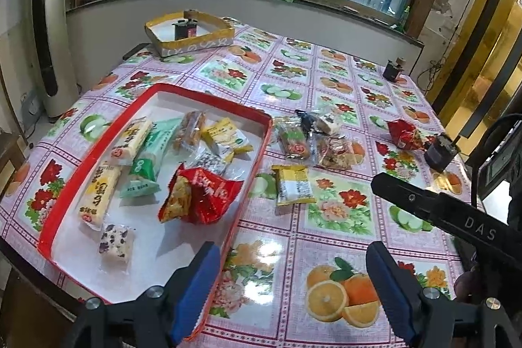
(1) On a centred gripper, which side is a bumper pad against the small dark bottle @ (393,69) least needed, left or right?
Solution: left
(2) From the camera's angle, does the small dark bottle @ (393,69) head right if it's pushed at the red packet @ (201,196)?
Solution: no
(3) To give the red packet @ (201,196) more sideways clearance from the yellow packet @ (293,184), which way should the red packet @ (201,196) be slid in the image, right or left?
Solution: left
